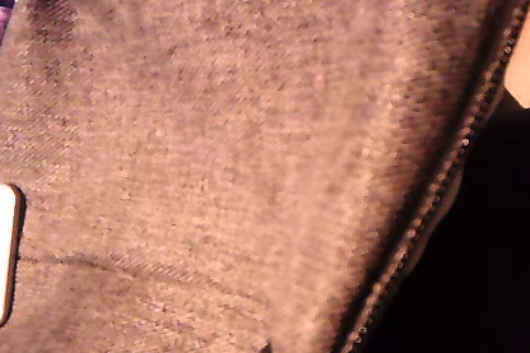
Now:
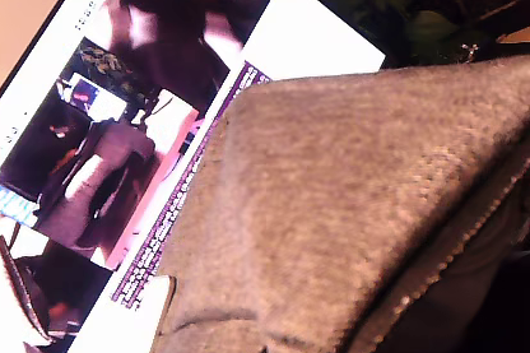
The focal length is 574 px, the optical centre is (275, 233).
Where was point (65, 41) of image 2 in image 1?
out of view
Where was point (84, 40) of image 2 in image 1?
out of view
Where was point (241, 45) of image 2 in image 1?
out of view
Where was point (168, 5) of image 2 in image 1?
out of view
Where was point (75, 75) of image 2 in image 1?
out of view
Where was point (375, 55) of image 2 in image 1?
out of view
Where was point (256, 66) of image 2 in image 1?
out of view
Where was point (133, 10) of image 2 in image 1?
out of view
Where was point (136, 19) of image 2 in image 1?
out of view
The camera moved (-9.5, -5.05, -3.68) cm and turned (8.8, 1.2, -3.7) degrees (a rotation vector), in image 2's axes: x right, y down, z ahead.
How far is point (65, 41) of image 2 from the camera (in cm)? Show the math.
Match in image 1: out of view, so can't triangulate
Estimated depth ≈ 52.7 cm
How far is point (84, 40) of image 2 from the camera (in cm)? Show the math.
Match in image 1: out of view, so can't triangulate
Estimated depth ≈ 53.3 cm
